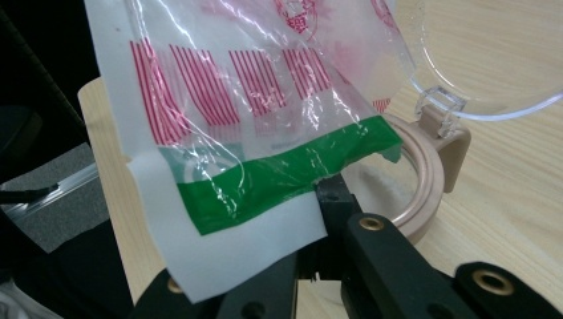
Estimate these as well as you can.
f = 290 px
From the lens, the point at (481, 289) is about 0.052 metres away.
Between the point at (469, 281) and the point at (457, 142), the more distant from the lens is the point at (457, 142).
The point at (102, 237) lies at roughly 0.394 metres from the camera.
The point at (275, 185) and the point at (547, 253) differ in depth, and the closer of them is the point at (275, 185).
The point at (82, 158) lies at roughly 1.329 metres from the camera.
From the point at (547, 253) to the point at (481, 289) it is 0.180 metres.
